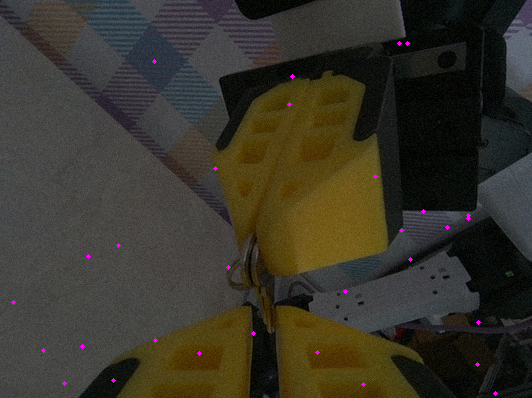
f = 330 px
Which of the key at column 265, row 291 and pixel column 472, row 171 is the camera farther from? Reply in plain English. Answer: My answer is pixel column 472, row 171.
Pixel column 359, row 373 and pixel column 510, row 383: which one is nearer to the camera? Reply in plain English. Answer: Pixel column 359, row 373, I think.
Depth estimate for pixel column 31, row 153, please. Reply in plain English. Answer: Approximately 44 cm.
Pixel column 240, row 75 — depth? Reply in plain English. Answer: Estimated at 14 cm.
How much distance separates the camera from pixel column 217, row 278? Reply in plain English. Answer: Around 57 cm.
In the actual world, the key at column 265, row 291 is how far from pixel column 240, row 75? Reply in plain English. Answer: It's about 9 cm.
